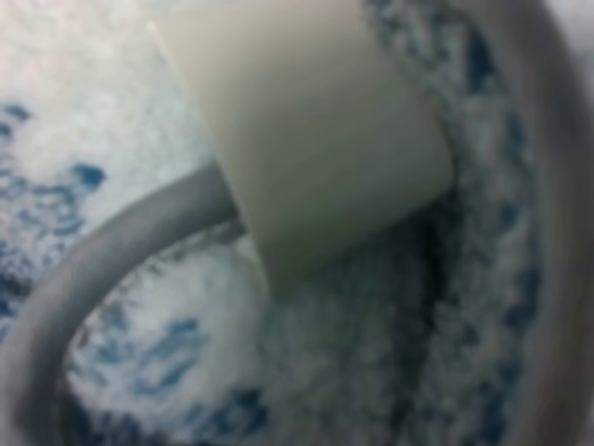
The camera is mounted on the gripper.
the depth at the spot at pixel (229, 423)? Measure in inches. Just the number.
3.0

the depth at the spot at pixel (264, 322)? Measure in inches. Just the number.
2.8

the depth at the spot at pixel (238, 321)? Measure in inches. Just the number.
2.8

